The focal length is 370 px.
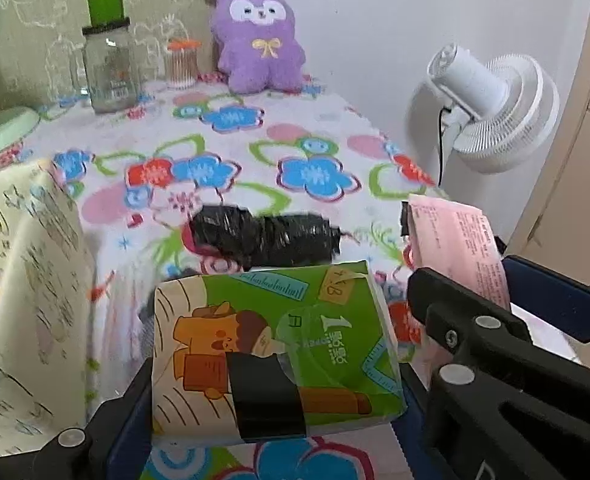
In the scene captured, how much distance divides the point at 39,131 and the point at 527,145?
33.16 inches

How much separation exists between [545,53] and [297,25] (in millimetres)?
787

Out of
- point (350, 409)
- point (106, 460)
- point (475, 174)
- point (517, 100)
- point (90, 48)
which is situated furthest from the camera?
point (475, 174)

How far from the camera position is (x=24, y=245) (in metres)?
0.14

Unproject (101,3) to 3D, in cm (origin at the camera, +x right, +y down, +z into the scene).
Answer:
(-26.3, -33.8, 39.5)

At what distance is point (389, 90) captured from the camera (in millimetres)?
790

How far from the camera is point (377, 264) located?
10.99 inches

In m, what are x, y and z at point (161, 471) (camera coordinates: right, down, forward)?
(-0.067, 0.118, 0.156)

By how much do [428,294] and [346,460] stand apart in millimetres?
108

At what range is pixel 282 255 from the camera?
25.7cm

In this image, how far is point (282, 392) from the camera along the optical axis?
95mm

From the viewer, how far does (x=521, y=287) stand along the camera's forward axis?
13.1cm

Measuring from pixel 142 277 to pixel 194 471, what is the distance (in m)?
0.14

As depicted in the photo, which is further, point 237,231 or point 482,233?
point 237,231

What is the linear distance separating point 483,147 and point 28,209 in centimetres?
74.1

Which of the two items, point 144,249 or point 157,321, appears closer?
point 157,321

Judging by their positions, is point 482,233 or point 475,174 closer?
point 482,233

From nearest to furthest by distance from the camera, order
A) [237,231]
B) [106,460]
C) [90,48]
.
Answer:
[106,460] < [237,231] < [90,48]

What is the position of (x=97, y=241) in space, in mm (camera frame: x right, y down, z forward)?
(-165, -1, 283)

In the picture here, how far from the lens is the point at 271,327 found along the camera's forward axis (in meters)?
0.11

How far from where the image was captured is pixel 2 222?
0.639 ft

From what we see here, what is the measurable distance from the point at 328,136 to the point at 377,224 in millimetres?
170

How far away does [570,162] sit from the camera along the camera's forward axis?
96.3 centimetres
